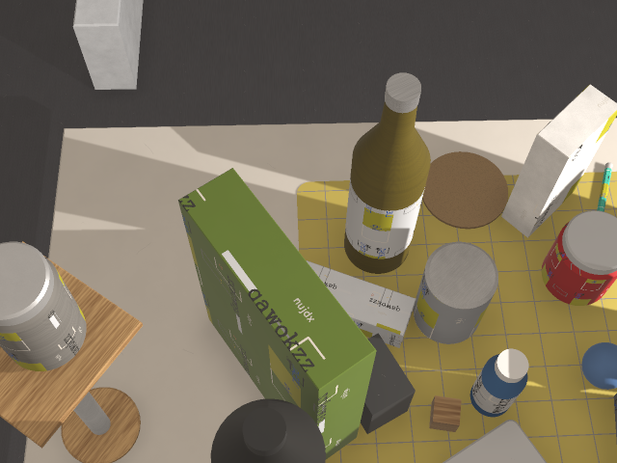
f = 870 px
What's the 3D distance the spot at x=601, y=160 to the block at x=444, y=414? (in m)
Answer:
0.390m
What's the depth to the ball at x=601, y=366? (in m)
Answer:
0.894m
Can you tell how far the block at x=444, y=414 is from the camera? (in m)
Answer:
0.888m
